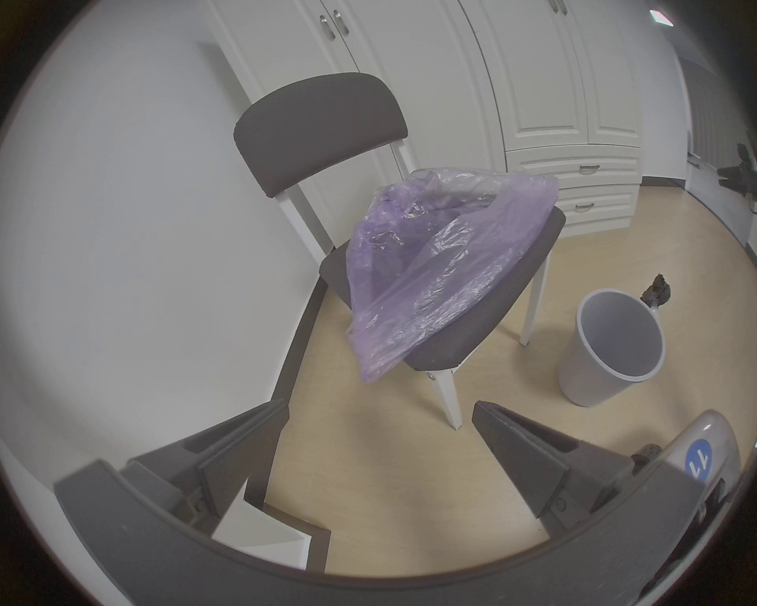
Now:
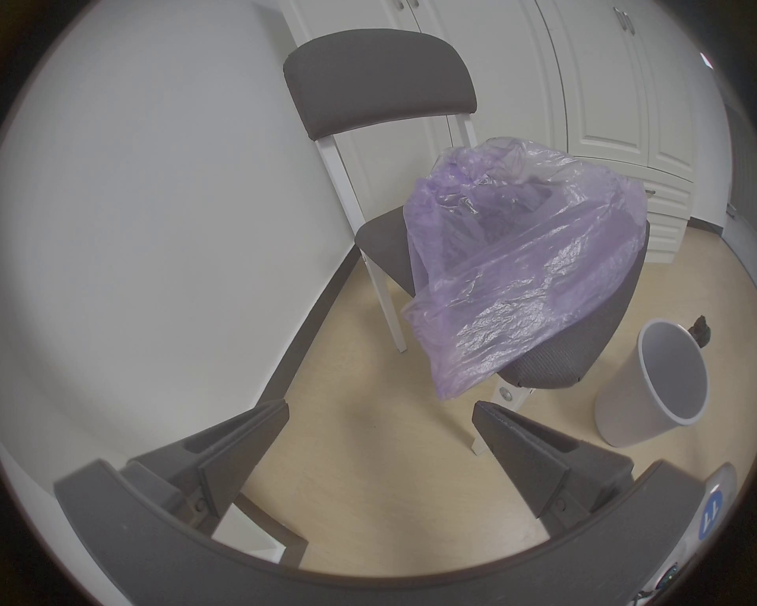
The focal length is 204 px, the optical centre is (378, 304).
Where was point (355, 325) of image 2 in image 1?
[338, 336]
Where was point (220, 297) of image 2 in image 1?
[216, 334]
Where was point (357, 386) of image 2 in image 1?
[348, 389]
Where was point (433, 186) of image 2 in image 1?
[368, 227]
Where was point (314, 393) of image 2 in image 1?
[312, 403]
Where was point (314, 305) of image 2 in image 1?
[299, 324]
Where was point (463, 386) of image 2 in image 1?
[375, 373]
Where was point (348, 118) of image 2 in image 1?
[296, 175]
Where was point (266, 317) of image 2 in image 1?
[258, 343]
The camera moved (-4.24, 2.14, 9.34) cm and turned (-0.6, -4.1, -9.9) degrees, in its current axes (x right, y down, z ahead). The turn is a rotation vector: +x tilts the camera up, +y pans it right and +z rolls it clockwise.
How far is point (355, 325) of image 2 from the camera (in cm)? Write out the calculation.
Match in image 1: (338, 336)
Lens distortion: small
With the camera's turn undone = (338, 336) rotated by (0.6, 4.1, 9.9) degrees = (348, 327)
Parallax in x = 348 - 355 = -7 px, too small to triangulate
Estimated depth ≈ 81.4 cm
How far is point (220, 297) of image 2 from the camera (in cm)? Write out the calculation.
Match in image 1: (216, 334)
Lens distortion: too large to triangulate
Estimated depth ≈ 47.2 cm
